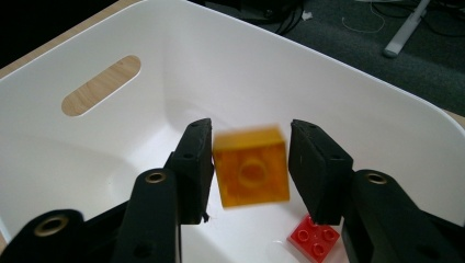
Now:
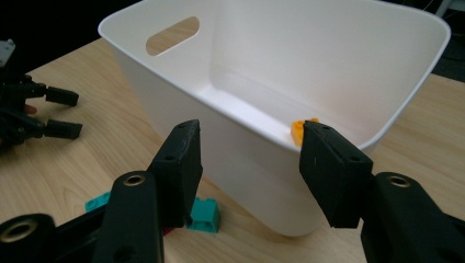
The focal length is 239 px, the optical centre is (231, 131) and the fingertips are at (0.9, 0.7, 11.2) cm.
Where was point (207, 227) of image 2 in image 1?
out of view
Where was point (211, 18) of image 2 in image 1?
[156, 52]
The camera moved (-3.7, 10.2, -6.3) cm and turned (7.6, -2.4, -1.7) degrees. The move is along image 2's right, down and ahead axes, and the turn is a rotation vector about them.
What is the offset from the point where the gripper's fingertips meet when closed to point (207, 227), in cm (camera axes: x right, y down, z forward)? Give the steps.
Match in image 1: out of view, so can't triangulate
Depth by eye ~ 22.9 cm
Right of the camera = (x - centre x) * depth / focal length = (207 - 231) * 22.9 / 239 = -2.3 cm
Down from the camera = (y - centre y) * depth / focal length = (227 - 131) * 22.9 / 239 = 9.2 cm
From the fingertips = (right, down, depth) - fingertips = (-2.3, 9.2, 22.9) - (0.9, 0.7, 11.2) = (-3.2, 8.5, 11.7) cm
Would closing now pinch that exact spot? no
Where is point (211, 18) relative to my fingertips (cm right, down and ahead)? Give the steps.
Match in image 1: (156, 52)
Lens distortion: small
Corrected for the turn = (156, 52) rotated by (-7.6, 2.4, 1.7) degrees = (171, 85)
Parallax in y = 85 - 18 = 67 px
Pixels from centre = 85 - 131 = -46 px
Depth = (focal length * move down - pixels from centre * move ahead) / parallax = (239 * 10.2 - (-46) * (-6.3)) / 67 = (2437.8 - 289.8) / 67 = 2148 / 67 = 32.1 cm
Right of the camera ~ -2.8 cm
Down from the camera ~ -15.3 cm
From the fingertips = (right, down, depth) - fingertips = (-2.8, -15.3, 32.1) - (0.9, 0.7, 11.2) = (-3.7, -16.0, 20.9) cm
Would closing now pinch that exact spot? no
